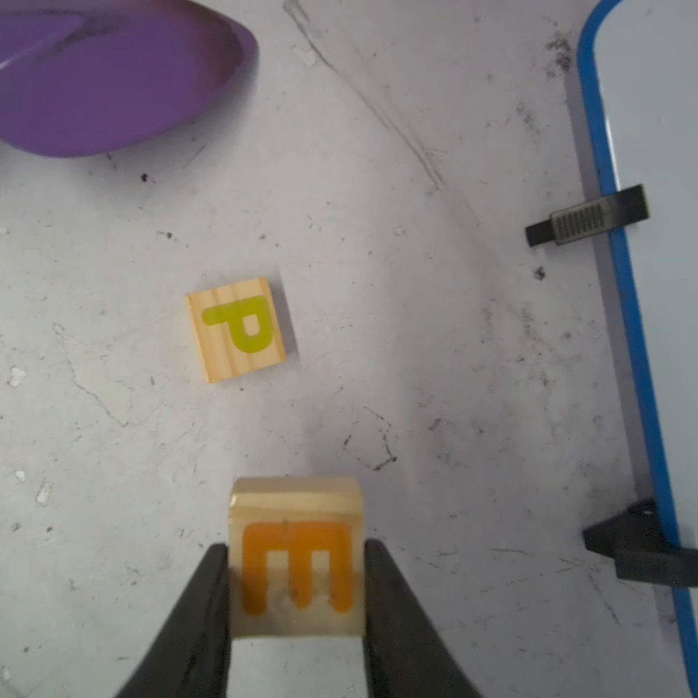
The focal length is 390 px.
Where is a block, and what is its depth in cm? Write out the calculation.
Pixel: (295, 519)
Edge pixels: (228, 557), (362, 555)
Size in the image = sqrt((362 - 228)^2 + (557 - 555)^2) = 134 px
Physical size ≈ 2.8 cm
Distance = focal length * physical size / size in the image = 390 * 2.8 / 134 = 8.1 cm
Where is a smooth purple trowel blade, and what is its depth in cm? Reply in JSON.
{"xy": [109, 71], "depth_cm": 11.5}
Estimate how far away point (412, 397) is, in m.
0.168
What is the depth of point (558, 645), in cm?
18.5
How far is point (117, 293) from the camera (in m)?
0.142
